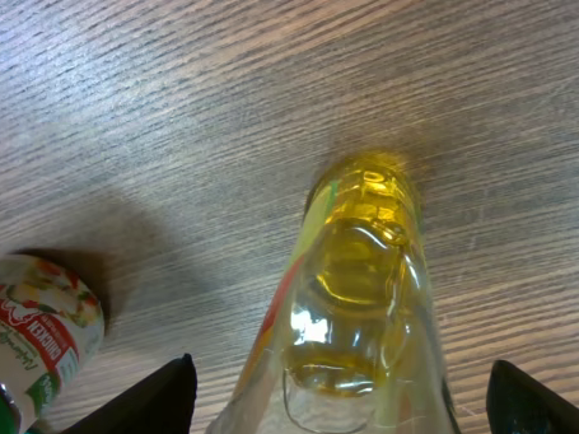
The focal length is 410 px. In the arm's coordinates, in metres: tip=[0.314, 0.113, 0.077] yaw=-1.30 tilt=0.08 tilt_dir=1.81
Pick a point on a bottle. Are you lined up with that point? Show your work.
Bottle: at (20, 318)
Going straight down, the gripper lands at: (358, 224)
Error right in the image ~ -0.134 m
Error up in the image ~ -0.031 m
Image right, in the arm's axes = (cos(yaw), sin(yaw)) = (cos(-1.30), sin(-1.30)) = (0.267, -0.964)
Image up, in the arm's axes = (-sin(yaw), cos(yaw)) = (0.964, 0.267)
Move = error right * image right + error up * image up = -0.134 * (0.267, -0.964) + (-0.031) * (0.964, 0.267) = (-0.066, 0.121) m
New position = tip + move = (0.314, 0.113) + (-0.066, 0.121) = (0.248, 0.234) m
Distance to move = sqrt((-0.066)**2 + 0.121**2) = 0.138 m
Lined up (within 0.02 m)? 0.138 >= 0.02, so no
